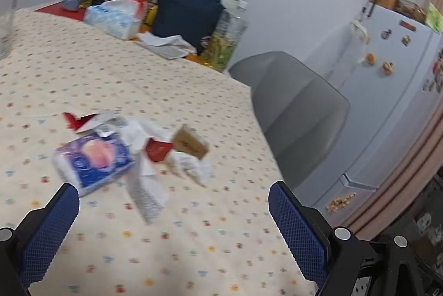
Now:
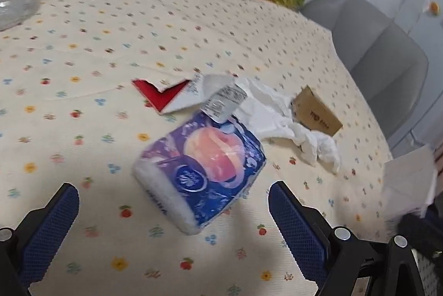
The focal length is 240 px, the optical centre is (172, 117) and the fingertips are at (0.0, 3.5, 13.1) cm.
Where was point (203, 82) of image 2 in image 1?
[104, 115]
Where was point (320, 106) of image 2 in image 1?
[189, 136]
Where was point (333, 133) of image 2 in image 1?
[201, 157]
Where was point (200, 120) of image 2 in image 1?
[93, 135]
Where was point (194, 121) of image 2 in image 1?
[90, 135]
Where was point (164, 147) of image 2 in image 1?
[70, 147]
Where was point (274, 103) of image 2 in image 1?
[156, 134]
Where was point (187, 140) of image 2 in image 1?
[83, 145]
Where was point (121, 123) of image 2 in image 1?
[51, 134]
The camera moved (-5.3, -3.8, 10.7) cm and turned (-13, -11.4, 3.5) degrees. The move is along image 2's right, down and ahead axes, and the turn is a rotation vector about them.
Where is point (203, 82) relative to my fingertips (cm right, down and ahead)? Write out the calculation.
In image 1: (104, 115)
Lens distortion: too large to triangulate
Depth ≈ 17.9 cm
Right of the camera = (x - centre x) × depth / focal length = (203 - 172) × 17.9 / 240 = 2.3 cm
Down from the camera = (y - centre y) × depth / focal length = (82 - 117) × 17.9 / 240 = -2.6 cm
From the fingertips = (right, down, depth) - fingertips = (2.3, -2.6, 17.9) - (0.0, 3.5, 13.1) = (2.3, -6.1, 4.8) cm
Would closing now pinch that exact spot? no
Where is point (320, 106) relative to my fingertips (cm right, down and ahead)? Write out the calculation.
In image 1: (189, 136)
Lens distortion: too large to triangulate
Depth ≈ 18.3 cm
Right of the camera ≈ 13.1 cm
Down from the camera ≈ -1.0 cm
From the fingertips = (right, down, depth) - fingertips = (13.1, -1.0, 18.3) - (0.0, 3.5, 13.1) = (13.1, -4.5, 5.2) cm
Would closing now pinch that exact spot? no
